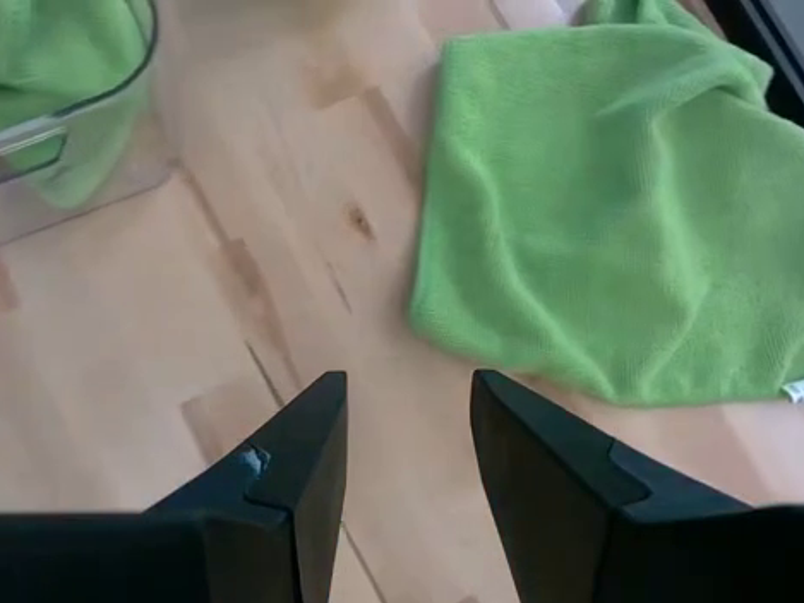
**If the robot grabbed at the view's centre and missed the green towel near x=642, y=211, on which side of the green towel near x=642, y=211 did that attempt land, left or right?
[a] right
[b] left**
b

**If each half of the frame held a separate inventory, which half's inventory, right or left, would be missing the green towel near x=642, y=211?
[a] right
[b] left**
b

